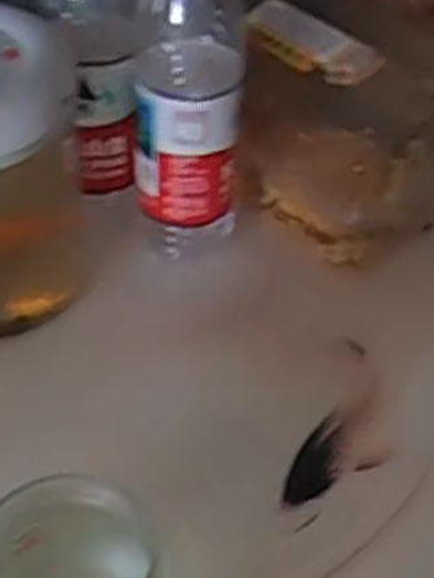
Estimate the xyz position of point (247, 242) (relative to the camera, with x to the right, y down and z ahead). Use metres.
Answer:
(0.021, -0.031, 0.640)

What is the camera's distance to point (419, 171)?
0.643 meters

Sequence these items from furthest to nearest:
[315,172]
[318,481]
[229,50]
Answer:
[315,172] > [229,50] > [318,481]

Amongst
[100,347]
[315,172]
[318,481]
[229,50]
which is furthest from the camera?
[100,347]

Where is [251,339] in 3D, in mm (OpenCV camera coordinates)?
(24, 36, 660)

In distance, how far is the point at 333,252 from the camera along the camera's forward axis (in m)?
0.611

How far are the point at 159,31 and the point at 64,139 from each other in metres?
0.078

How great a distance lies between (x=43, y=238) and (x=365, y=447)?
0.734ft

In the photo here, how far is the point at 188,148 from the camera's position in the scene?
0.546 m

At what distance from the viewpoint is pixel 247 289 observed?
2.124 ft

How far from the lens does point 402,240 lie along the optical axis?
2.061 ft

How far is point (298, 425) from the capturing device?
0.668m

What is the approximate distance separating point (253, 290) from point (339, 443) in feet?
0.526

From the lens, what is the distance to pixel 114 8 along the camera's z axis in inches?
21.49

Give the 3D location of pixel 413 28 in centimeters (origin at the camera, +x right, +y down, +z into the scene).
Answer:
(12.9, -17.0, 63.9)

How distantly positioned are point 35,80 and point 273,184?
0.202m

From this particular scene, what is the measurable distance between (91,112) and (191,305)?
16.0 cm

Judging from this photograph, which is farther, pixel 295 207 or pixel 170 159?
pixel 295 207

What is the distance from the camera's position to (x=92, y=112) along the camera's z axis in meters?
0.567

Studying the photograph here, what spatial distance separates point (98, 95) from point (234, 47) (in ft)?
0.282

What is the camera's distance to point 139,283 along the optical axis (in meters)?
0.659

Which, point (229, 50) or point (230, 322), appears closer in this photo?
point (229, 50)
